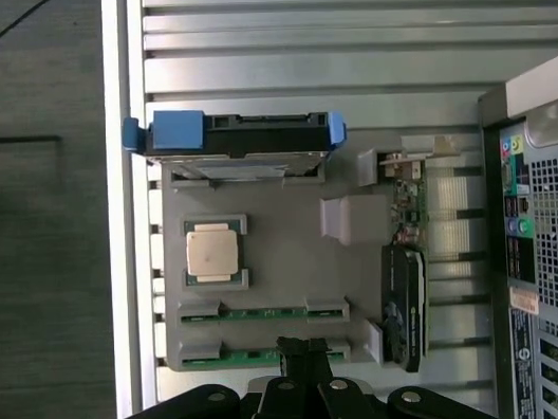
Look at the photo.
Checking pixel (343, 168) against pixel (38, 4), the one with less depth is pixel (343, 168).
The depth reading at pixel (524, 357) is 37.0 cm.
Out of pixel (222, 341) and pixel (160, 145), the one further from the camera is pixel (222, 341).
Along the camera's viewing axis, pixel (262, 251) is 37.0 cm out.
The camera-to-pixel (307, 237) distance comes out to 37.1 cm.
